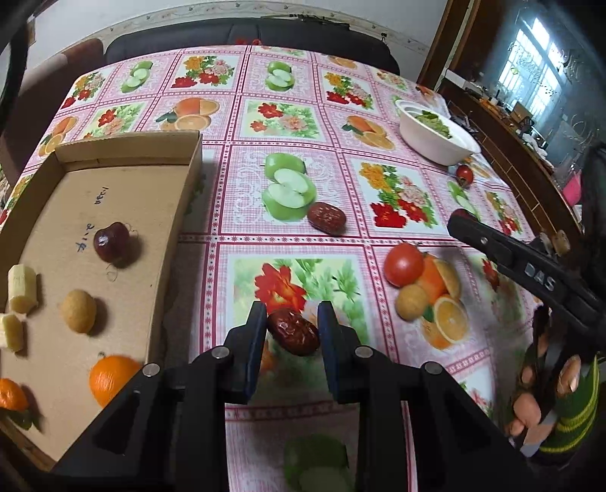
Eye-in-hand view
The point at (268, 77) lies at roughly 29.9 centimeters from the camera.
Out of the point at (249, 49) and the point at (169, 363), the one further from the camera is the point at (249, 49).
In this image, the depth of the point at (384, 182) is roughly 23.6 centimeters.
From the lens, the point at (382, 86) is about 36.4 centimeters away.
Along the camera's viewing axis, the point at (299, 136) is 24.8 centimeters out.
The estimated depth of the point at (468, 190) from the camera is 27.5 centimeters.
